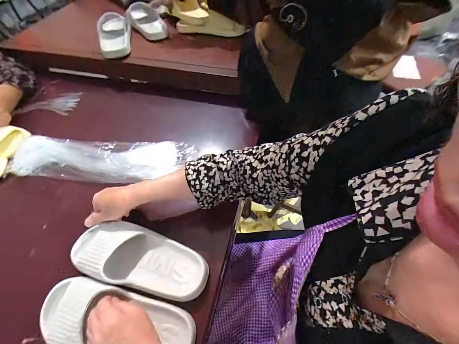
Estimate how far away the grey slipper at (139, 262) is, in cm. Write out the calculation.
Opposite edges: (75, 242), (208, 277)
Actual size across the line of sight ≈ 25.8 cm
Size in the image = sqrt((208 - 75)^2 + (277 - 242)^2) = 138 px
Focal length ≈ 210 px
Distance = focal length * actual size / size in the image = 210 * 25.8 / 138 = 39.3 cm
